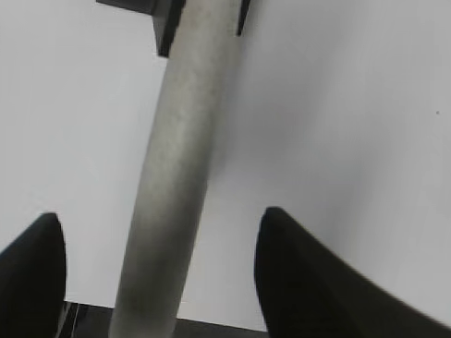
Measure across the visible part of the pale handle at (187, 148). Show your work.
Physical span ≈ 1.6 cm
Edge pixels: (149, 140), (211, 154)
Apparent span = √((211 − 149)² + (154 − 140)²) = 64 px
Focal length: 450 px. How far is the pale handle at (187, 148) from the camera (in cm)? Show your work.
Depth = focal length × physical span / apparent span = 450 × 1.6 / 64 = 11.2 cm
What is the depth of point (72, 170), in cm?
26.9
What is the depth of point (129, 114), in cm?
25.7
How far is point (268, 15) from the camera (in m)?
0.240
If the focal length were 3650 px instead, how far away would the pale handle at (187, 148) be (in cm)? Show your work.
Depth = focal length × physical span / apparent span = 3650 × 1.6 / 64 = 91.2 cm
